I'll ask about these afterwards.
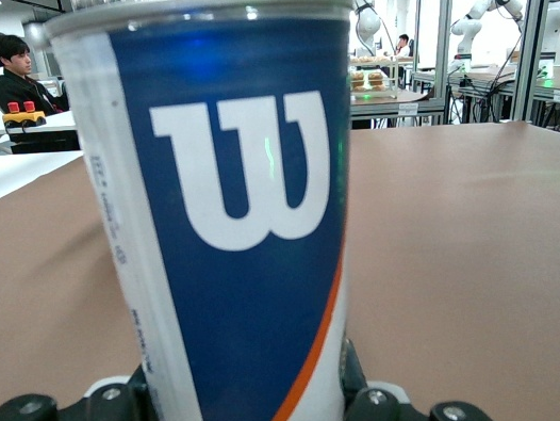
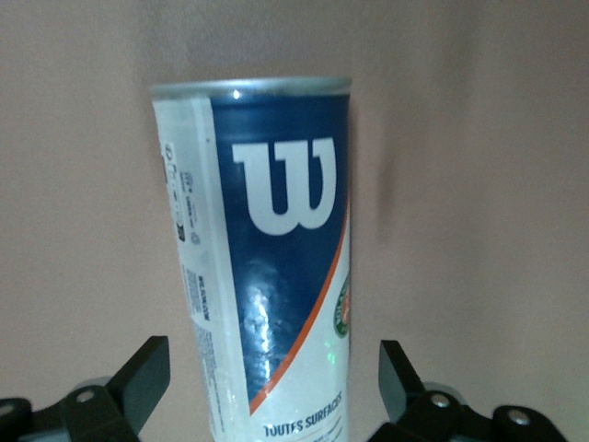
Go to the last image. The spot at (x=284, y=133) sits 109 mm from the camera.
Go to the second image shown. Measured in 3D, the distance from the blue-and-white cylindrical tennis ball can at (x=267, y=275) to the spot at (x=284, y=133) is 49 mm.
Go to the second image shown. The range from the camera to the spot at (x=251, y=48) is 164 mm.
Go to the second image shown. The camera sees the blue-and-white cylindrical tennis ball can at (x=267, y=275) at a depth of 125 mm.
